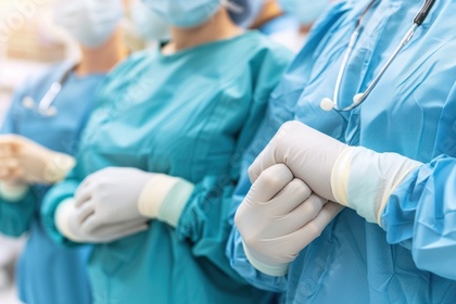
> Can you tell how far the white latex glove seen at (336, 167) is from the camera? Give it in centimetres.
120.2 cm
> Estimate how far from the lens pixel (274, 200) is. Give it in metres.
1.251 m
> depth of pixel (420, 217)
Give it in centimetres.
111.2 cm
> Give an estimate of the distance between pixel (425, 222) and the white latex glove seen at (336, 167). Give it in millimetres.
153 mm
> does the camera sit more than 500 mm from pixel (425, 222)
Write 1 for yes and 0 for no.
1
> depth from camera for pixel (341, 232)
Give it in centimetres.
128.4 cm
